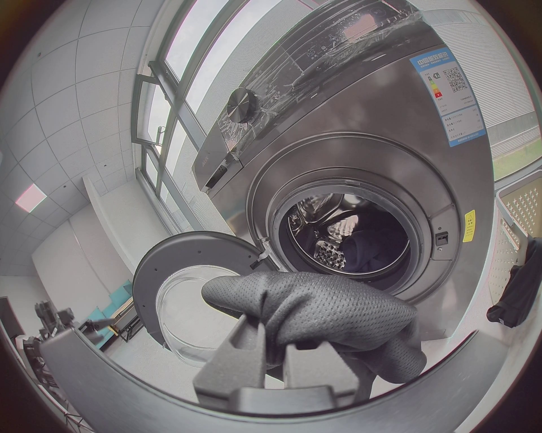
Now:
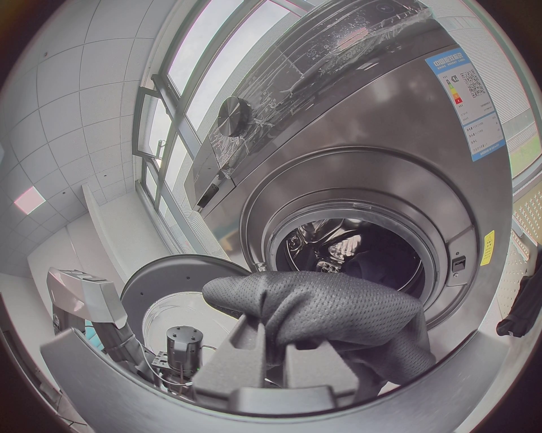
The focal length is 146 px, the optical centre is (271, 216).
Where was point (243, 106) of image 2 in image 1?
[251, 96]
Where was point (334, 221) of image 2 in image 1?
[332, 202]
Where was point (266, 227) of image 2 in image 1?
[269, 204]
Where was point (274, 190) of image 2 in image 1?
[278, 170]
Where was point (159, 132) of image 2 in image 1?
[158, 119]
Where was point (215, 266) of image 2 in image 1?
[224, 241]
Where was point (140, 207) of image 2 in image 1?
[141, 195]
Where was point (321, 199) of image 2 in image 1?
[318, 177]
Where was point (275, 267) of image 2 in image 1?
[278, 241]
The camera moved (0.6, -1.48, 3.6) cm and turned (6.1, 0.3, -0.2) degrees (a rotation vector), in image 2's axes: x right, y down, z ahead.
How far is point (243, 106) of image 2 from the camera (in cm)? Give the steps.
In image 1: (251, 96)
Lens distortion: too large to triangulate
Estimated depth ≈ 16.1 cm
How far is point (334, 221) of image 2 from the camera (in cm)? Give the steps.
In image 1: (332, 202)
Lens distortion: small
Corrected for the turn = (332, 202) rotated by (-6.1, -0.3, 0.2) degrees = (331, 218)
Disparity in x = 331 - 334 = -3 px, too small to triangulate
Estimated depth ≈ 48.4 cm
